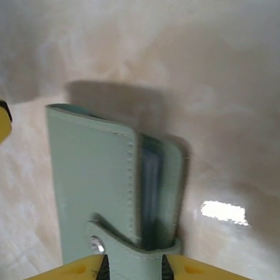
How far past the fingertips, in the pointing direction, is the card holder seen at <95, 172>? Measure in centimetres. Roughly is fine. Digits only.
4
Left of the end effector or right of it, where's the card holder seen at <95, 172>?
left
